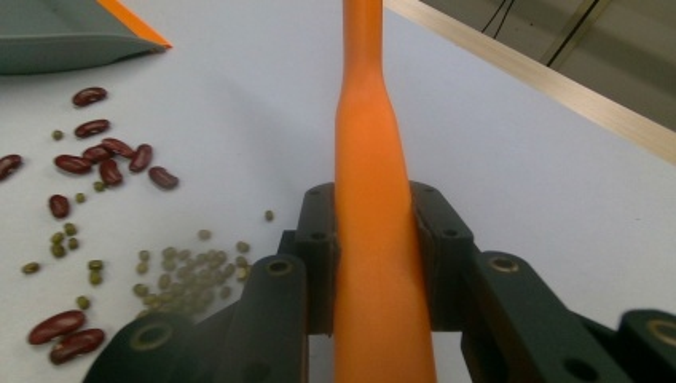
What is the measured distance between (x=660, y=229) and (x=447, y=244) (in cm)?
22.2

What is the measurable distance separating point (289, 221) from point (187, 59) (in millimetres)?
139

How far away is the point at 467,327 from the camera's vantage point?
0.073m

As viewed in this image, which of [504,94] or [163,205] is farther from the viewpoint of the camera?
[504,94]

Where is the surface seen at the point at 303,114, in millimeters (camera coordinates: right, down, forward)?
(-20, -48, 213)

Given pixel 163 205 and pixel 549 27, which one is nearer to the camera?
pixel 163 205

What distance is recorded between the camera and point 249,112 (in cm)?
20.6

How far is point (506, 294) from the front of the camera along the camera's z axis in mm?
61

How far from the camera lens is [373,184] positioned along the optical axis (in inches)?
3.22

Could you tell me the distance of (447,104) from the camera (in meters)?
0.248

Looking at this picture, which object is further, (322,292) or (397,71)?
(397,71)

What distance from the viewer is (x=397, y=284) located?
7.5cm

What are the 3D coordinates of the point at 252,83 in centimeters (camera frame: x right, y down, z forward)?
(-5.4, -6.9, 22.2)

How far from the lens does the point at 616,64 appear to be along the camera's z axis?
1.113 m

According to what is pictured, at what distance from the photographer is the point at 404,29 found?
0.305 m

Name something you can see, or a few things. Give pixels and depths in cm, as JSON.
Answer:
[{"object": "grey dustpan", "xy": [55, 40], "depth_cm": 17.8}, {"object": "brush", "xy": [367, 120], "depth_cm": 9.0}]

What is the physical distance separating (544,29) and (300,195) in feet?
4.428

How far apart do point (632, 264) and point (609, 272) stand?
18 mm
